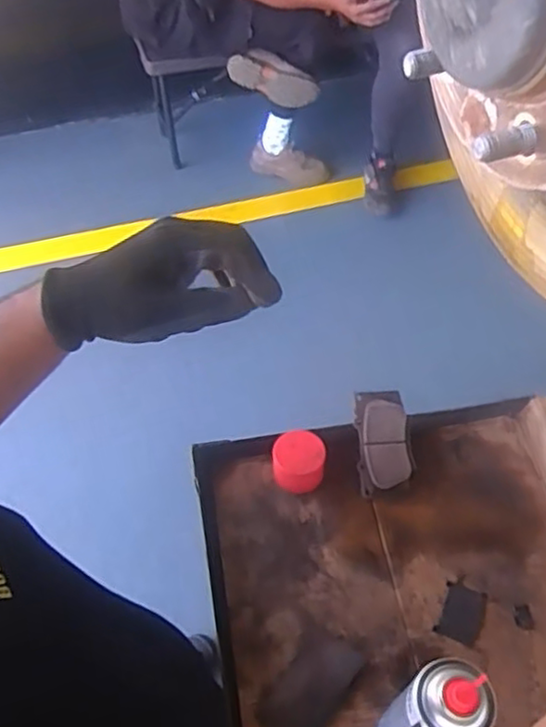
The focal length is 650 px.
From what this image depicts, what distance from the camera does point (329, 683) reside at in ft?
2.203

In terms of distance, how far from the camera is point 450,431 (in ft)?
2.846

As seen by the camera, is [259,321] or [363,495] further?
[259,321]

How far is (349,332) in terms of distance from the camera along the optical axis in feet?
6.836

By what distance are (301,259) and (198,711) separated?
70.73 inches

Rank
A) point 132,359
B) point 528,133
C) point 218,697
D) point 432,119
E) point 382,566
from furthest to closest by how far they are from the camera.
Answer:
point 432,119
point 132,359
point 382,566
point 218,697
point 528,133

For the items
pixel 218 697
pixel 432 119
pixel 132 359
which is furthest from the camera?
pixel 432 119

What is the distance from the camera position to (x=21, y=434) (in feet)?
6.074

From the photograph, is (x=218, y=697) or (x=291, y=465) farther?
(x=291, y=465)

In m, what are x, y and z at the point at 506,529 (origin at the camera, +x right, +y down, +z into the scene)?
(0.282, 0.200, 0.769)

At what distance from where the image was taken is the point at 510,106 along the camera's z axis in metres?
0.285

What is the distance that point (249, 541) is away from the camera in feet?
2.527

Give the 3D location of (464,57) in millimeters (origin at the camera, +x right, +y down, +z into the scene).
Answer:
(76, -120, 265)

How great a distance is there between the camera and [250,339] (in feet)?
6.861

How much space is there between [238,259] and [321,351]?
1606mm

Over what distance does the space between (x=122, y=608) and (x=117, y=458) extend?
3.787 ft

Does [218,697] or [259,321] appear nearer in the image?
[218,697]

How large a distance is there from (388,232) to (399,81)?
1.720ft

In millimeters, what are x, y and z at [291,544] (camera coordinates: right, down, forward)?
(22, 217, 770)

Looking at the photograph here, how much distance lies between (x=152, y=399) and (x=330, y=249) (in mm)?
833

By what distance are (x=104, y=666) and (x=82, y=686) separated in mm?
29

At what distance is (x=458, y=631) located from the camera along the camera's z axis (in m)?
0.710

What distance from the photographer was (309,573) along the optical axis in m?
0.750
